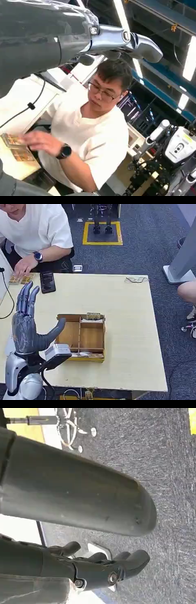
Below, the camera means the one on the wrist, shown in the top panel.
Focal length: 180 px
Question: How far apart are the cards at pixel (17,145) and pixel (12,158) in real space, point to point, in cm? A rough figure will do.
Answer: 8 cm

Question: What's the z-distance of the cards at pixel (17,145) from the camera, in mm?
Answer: 638 mm

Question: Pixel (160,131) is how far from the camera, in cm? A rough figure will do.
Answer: 188 cm

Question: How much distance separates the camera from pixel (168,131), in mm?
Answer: 1916 mm

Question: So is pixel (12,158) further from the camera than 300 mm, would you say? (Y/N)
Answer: Y

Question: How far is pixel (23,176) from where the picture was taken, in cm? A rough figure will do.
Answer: 53 cm

